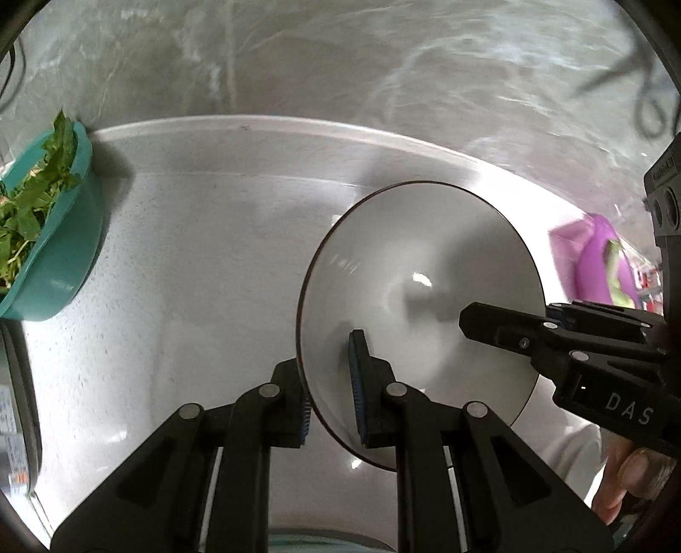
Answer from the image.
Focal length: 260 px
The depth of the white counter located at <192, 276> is 8.7 inches.
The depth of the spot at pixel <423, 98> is 7.9 inches.
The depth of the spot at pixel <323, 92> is 7.9 inches.
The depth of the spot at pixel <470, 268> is 5.8 inches.
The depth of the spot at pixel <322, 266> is 4.6 inches.
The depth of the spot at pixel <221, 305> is 8.7 inches.
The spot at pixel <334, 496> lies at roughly 6.9 inches from the camera.
